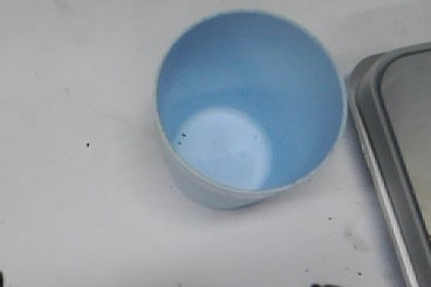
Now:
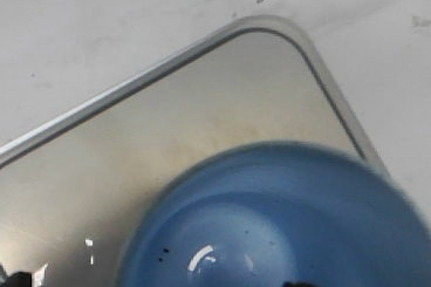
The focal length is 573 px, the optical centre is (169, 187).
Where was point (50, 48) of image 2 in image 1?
[413, 10]
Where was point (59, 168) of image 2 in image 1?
out of view
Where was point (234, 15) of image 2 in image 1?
out of view
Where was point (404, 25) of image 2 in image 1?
out of view
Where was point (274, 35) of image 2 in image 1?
out of view
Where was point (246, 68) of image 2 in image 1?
out of view
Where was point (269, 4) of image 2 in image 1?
out of view
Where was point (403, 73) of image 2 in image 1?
out of view
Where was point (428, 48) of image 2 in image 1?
out of view
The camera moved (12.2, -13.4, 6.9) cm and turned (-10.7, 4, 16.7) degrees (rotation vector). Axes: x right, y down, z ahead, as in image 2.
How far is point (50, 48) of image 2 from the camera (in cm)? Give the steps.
In image 1: (413, 10)
Lens distortion: small
With the camera's turn undone = (413, 10) rotated by (10.7, -4, -16.7) degrees = (307, -172)
Disparity in x = 307 - 50 = 257 px
Pixels from centre = 307 - 169 = 138 px
Depth = (focal length * move right - pixels from centre * move ahead) / disparity = (573 * 12.2 - 138 * 6.9) / 257 = (6990.6 - 952.2) / 257 = 6038.4 / 257 = 23.5 cm
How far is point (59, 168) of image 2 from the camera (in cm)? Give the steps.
In image 1: out of view, so can't triangulate
Estimated depth: about 20.0 cm
